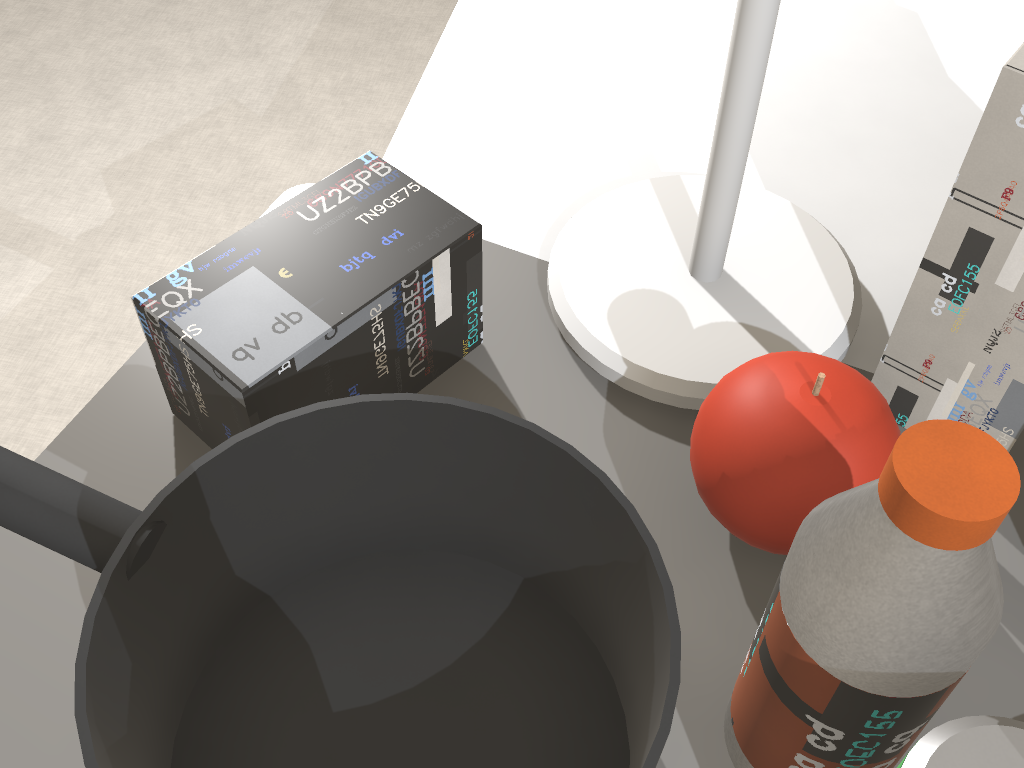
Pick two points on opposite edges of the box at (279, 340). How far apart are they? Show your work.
Real size ≈ 15.0 cm
Edge pixels: (171, 407), (476, 221)
Apparent size = √((476 - 171)² + (407 - 221)²) = 357 px
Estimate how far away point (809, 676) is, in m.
0.312
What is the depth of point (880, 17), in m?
0.688
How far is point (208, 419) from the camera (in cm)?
44.6
